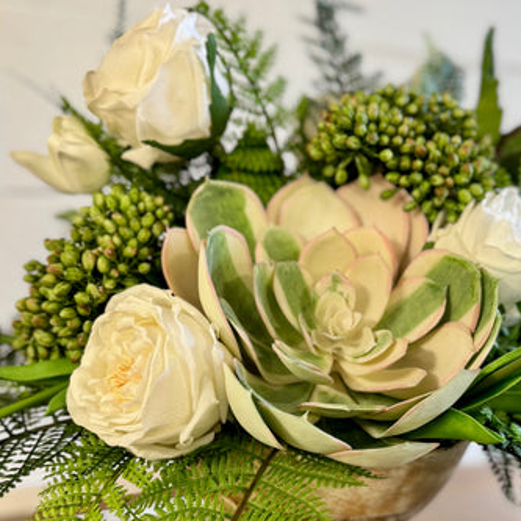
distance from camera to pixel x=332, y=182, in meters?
Approx. 0.756 meters.

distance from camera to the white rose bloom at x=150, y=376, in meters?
Approx. 0.611 meters.

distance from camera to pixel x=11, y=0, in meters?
Approx. 1.135 meters.

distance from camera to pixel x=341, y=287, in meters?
Approx. 0.691 meters.

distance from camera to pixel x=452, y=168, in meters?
Approx. 0.727 meters.

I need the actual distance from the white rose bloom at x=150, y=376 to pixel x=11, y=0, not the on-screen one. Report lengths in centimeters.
Approx. 66.3 centimeters.

